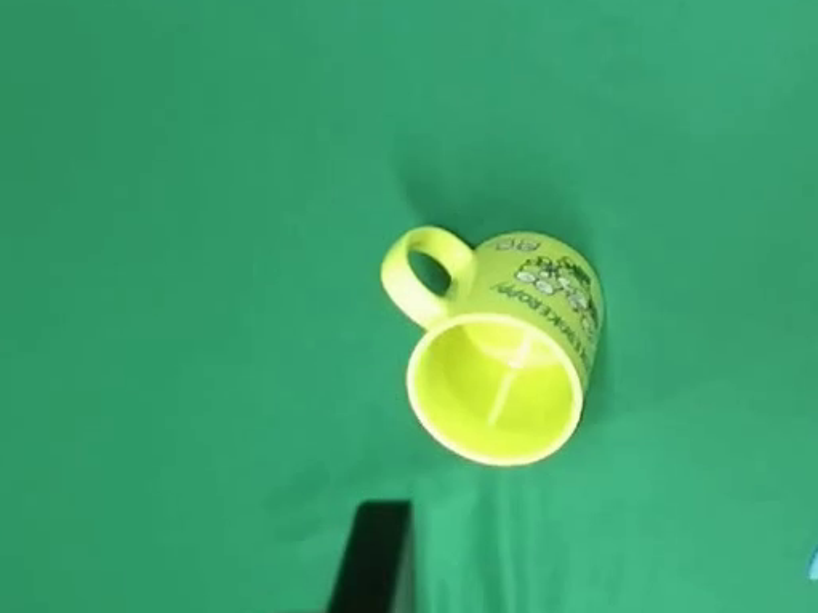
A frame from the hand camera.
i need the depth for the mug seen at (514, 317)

approx. 56.7 centimetres

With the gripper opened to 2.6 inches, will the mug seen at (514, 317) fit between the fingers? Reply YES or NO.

NO

